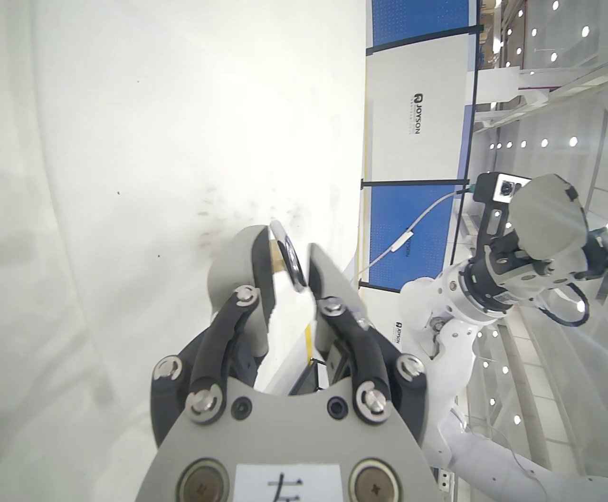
- Where along the depth axis is the spot at pixel <494, 145>, counting from the camera? Answer in metres. A rough figure will do.
- around 4.8 meters
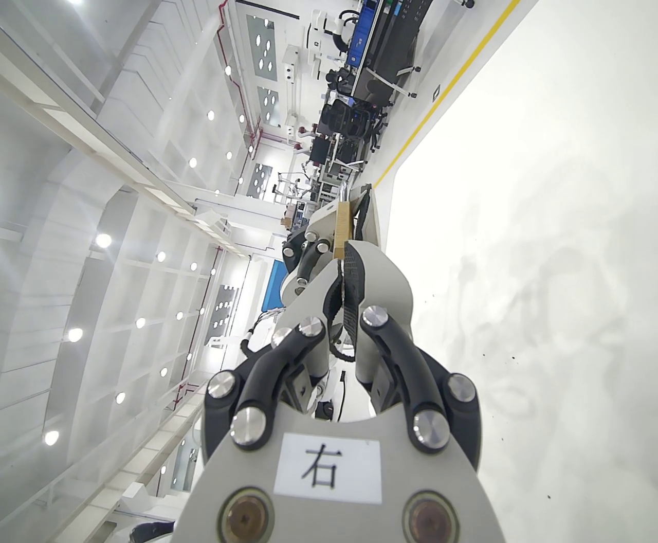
- Where along the depth axis is the spot at pixel <213, 353>, counting from the camera? Answer in metres. A rough figure will do.
- around 5.7 meters
